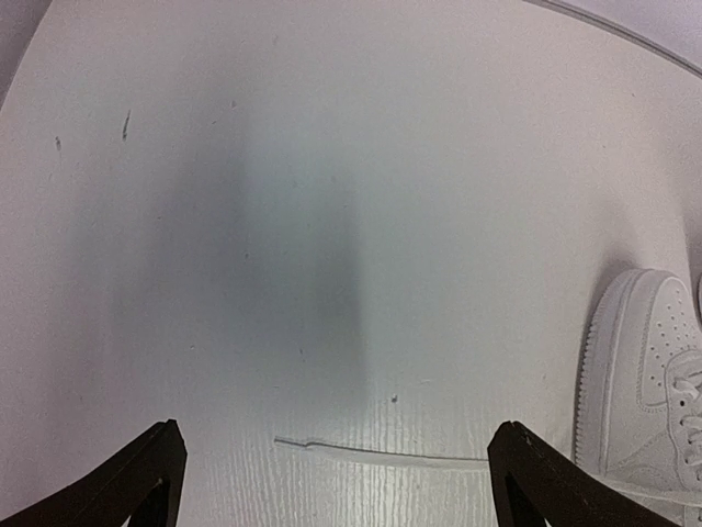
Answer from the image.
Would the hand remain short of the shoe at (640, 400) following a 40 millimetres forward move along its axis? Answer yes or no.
yes
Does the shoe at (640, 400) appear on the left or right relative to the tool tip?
right
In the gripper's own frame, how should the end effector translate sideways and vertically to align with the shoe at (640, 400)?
194 millimetres right, 73 millimetres down
